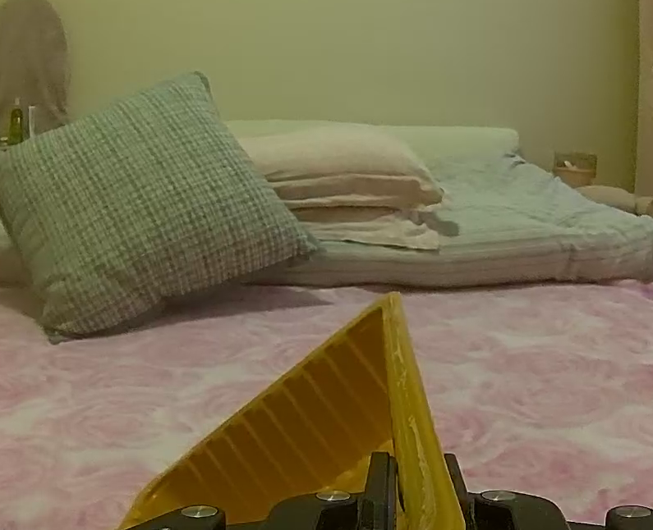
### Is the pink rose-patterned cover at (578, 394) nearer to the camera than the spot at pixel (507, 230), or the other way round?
The pink rose-patterned cover at (578, 394)

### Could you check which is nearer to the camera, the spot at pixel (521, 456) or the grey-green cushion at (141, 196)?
The spot at pixel (521, 456)

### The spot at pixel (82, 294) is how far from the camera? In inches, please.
29.3 in

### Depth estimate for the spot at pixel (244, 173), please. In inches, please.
34.8 in

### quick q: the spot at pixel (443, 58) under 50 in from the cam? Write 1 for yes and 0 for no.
0

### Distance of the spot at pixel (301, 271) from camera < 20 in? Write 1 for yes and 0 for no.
0

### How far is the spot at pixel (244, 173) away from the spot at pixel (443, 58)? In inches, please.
56.7 in

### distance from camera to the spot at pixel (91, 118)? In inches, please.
35.7 in

